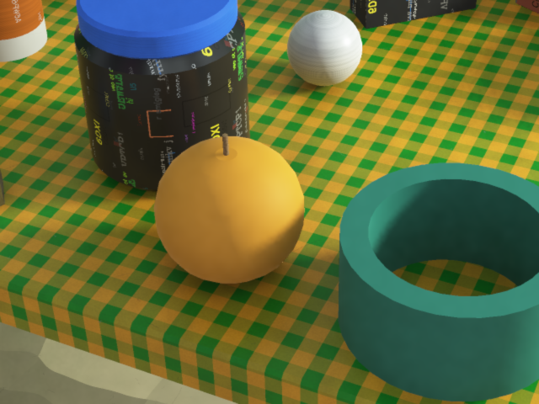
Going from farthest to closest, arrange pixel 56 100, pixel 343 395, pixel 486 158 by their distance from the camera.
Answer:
pixel 56 100
pixel 486 158
pixel 343 395

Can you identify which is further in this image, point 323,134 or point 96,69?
point 323,134

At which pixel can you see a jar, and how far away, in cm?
(159,81), 53.1 cm

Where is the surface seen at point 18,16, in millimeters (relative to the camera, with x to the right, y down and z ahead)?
(-148, -110, 671)

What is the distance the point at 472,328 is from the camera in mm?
439

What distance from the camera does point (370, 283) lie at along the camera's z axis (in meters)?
0.453

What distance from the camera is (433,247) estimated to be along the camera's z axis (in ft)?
1.737

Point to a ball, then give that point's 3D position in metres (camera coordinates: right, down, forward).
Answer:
[324, 48], at (0.030, -0.085, 0.625)

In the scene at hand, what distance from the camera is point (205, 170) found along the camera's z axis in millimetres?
491

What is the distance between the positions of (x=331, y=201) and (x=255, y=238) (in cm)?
9.2

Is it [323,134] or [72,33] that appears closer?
[323,134]

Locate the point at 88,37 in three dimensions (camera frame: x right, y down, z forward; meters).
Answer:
(-0.086, -0.078, 0.539)

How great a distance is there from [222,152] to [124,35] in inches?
2.99

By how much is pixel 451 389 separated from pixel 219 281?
114 mm

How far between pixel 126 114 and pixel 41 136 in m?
0.094

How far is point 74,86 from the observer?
66.1 cm

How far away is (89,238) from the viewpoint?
55.3 centimetres

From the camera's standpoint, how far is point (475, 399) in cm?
46.5

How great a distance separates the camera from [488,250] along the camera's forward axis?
0.523m
